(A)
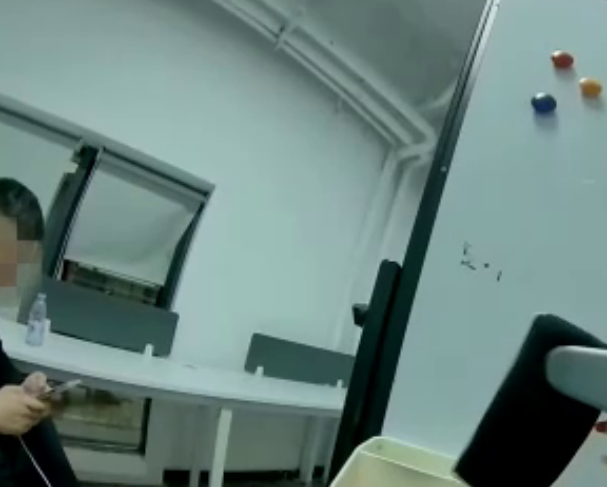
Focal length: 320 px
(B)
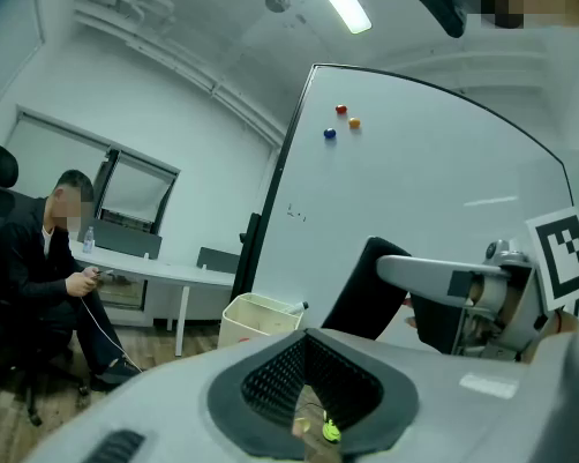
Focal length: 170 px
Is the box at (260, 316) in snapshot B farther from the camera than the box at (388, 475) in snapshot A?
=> yes
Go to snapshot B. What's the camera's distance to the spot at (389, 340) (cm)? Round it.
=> 27 cm
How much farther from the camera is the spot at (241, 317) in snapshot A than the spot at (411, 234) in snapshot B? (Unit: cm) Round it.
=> 182 cm
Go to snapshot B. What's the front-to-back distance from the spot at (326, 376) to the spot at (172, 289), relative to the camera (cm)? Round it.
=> 165 cm
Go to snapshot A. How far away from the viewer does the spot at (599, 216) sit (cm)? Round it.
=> 23 cm
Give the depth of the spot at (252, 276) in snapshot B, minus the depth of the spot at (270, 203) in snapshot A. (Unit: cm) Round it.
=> -195 cm
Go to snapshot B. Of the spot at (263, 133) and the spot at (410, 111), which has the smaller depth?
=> the spot at (410, 111)
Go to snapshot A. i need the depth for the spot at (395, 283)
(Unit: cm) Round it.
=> 30 cm
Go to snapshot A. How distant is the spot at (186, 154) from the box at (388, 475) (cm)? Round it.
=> 218 cm
